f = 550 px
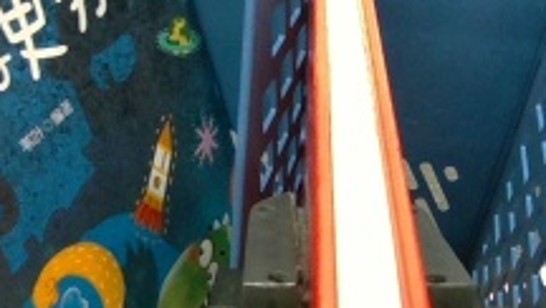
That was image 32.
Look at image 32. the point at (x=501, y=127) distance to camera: 223 mm
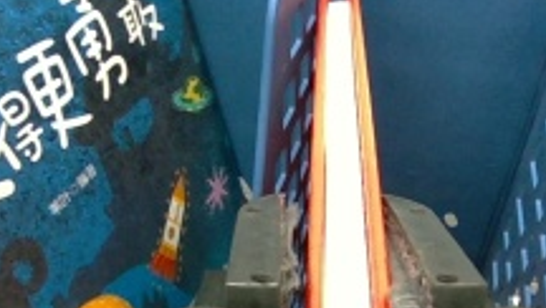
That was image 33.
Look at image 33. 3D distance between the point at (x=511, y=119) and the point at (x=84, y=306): 172 mm
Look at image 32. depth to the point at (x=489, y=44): 205 mm
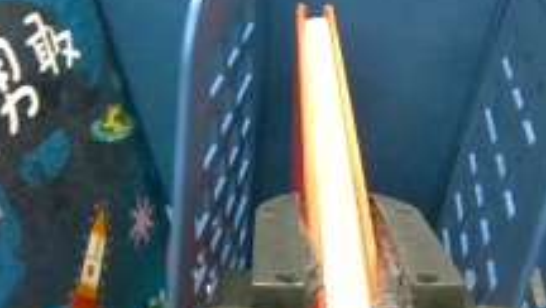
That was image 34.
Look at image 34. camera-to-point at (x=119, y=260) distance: 221 mm
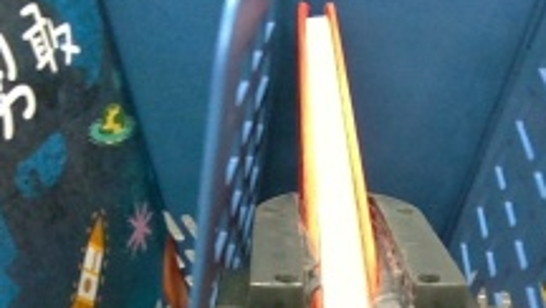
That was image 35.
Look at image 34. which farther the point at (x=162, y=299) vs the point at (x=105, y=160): the point at (x=162, y=299)
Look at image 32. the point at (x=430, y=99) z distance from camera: 225 mm
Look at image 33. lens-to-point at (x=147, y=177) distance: 202 mm
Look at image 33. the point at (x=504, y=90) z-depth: 210 mm
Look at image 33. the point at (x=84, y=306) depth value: 171 mm
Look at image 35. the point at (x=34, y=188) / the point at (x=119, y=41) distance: 68 mm
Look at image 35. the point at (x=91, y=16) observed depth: 188 mm
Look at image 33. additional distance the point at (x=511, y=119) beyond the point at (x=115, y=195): 32 mm
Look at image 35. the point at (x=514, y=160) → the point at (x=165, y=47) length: 125 mm
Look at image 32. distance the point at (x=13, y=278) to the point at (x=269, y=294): 98 mm
